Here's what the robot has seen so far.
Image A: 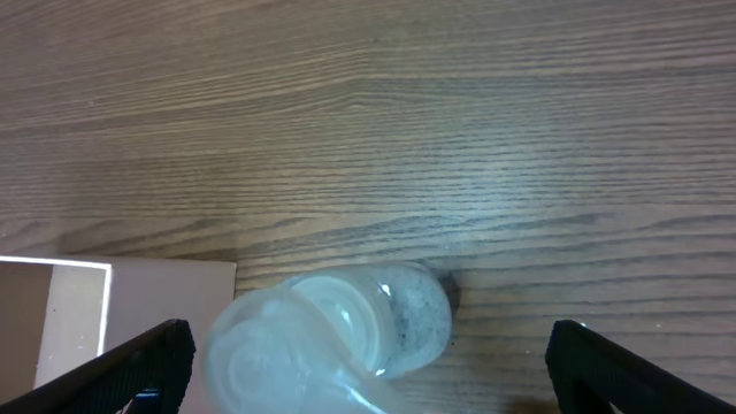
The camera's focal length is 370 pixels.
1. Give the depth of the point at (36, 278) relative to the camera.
around 12.2 inches
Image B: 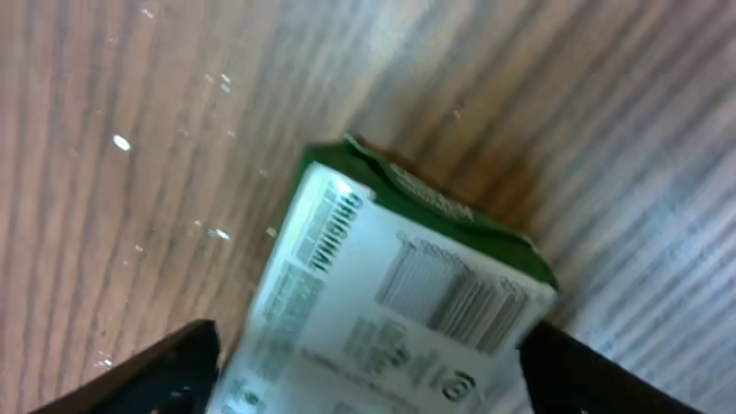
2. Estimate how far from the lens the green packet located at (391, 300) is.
around 2.8 inches
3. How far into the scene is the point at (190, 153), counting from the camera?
around 4.1 inches
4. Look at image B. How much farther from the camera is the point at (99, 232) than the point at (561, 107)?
around 1.6 inches
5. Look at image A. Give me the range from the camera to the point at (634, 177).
around 8.7 inches
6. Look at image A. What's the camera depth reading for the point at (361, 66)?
around 11.0 inches
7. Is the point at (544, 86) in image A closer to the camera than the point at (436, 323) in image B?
nope
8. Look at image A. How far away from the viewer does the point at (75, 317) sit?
around 12.2 inches
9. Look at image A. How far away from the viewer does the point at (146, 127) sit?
around 12.8 inches
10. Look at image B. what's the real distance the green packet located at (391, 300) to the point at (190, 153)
around 2.9 inches
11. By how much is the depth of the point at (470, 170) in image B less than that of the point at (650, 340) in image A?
4.6 inches
